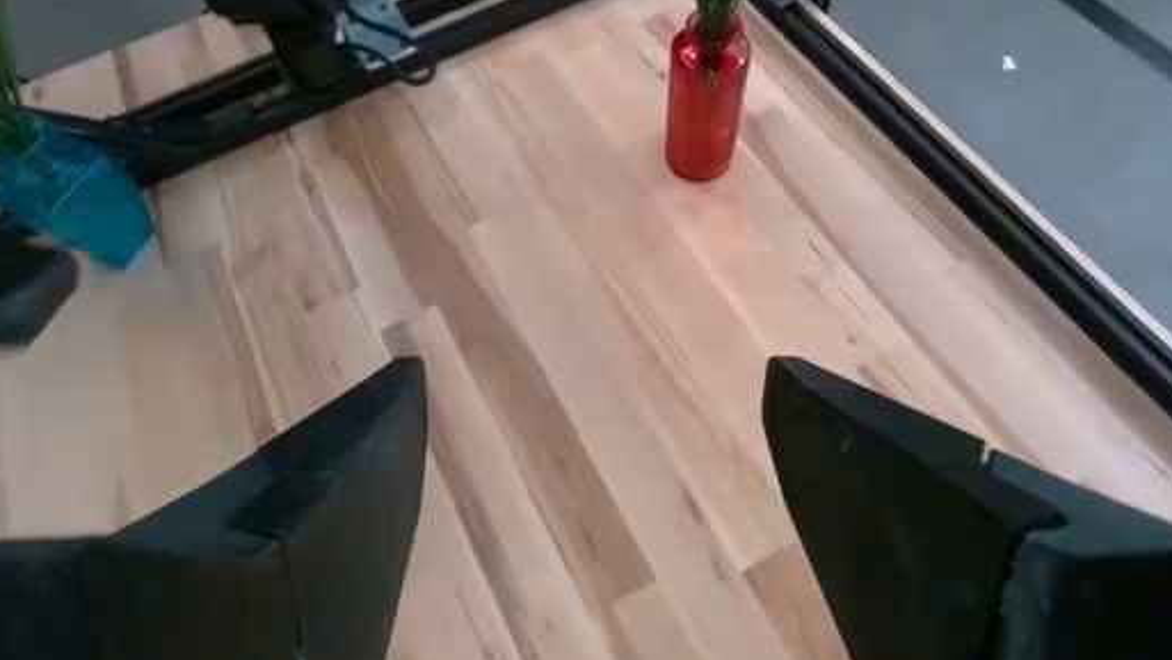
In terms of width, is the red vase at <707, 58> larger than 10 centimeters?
no

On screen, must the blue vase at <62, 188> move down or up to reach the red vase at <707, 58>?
up

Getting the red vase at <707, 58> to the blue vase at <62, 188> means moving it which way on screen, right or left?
left

